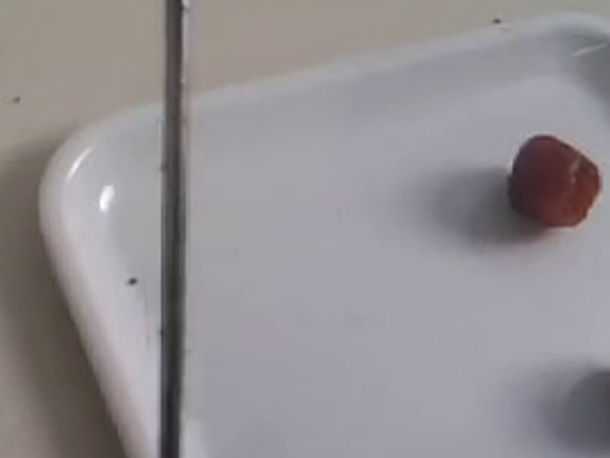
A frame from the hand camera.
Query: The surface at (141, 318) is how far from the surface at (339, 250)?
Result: roughly 0.057 m
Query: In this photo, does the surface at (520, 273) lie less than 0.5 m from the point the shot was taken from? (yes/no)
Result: yes
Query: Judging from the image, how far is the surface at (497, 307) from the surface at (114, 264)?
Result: roughly 0.100 m
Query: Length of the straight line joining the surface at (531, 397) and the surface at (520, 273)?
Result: roughly 0.035 m
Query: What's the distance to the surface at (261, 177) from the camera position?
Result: roughly 0.296 m
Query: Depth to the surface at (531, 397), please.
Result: roughly 0.287 m
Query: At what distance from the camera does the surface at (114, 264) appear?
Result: roughly 0.270 m
